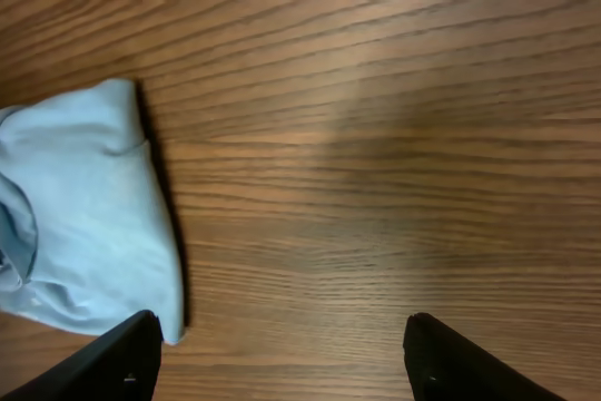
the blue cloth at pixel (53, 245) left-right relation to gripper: Left.
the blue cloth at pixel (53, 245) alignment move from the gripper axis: Left: 173 mm / down: 73 mm.
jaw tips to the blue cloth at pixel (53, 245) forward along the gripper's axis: 158 mm.
